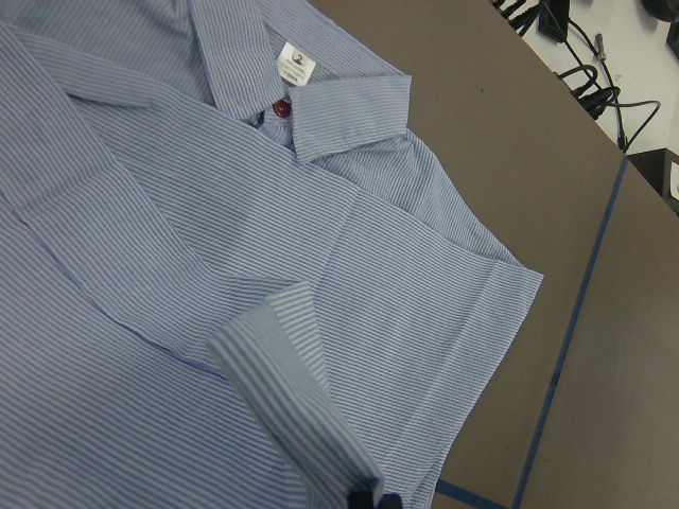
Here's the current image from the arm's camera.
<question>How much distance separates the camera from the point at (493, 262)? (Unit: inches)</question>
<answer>Maybe 17 in.</answer>
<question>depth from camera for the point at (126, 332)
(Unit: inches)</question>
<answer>Its depth is about 11 in.</answer>
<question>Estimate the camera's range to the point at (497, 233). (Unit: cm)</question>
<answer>44 cm, roughly.</answer>
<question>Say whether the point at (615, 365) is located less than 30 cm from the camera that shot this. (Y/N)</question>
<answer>N.</answer>
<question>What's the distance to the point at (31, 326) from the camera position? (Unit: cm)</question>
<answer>Maybe 25 cm.</answer>
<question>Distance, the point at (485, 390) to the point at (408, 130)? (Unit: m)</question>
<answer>About 0.23 m apart.</answer>
